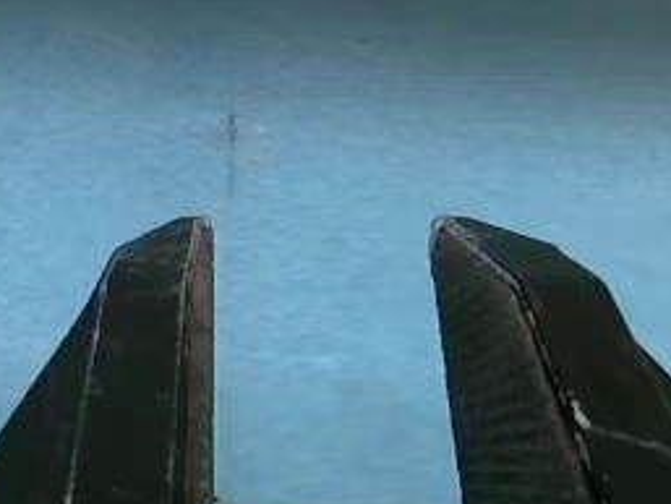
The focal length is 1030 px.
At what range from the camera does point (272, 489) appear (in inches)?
6.06

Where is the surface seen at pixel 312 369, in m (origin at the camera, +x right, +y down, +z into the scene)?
(-0.004, 0.019, 0.172)

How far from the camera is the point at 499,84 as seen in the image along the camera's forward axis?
0.776ft

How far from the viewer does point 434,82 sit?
23.2cm

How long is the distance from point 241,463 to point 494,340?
78mm

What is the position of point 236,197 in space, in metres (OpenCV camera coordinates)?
(-0.019, -0.010, 0.196)

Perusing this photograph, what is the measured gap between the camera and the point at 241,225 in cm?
19.2

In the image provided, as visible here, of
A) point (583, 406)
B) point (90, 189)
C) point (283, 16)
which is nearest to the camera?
point (583, 406)

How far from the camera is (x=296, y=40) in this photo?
0.232m

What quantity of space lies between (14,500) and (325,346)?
4.46 inches

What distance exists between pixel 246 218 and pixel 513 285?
11.4 centimetres

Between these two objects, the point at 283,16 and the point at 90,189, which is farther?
the point at 283,16

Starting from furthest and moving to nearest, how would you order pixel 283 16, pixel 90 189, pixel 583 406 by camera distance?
pixel 283 16, pixel 90 189, pixel 583 406

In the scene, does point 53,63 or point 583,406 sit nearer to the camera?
point 583,406

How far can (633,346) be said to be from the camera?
0.078m

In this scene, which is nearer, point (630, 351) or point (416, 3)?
point (630, 351)

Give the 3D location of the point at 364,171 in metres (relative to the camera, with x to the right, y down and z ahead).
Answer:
(0.005, -0.016, 0.209)

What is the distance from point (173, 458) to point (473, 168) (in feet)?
0.514

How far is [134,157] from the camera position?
19.8 centimetres

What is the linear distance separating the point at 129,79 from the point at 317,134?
0.041 m

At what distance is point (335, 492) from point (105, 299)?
8.3 cm

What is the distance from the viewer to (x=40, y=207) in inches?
7.26

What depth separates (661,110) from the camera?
0.241m
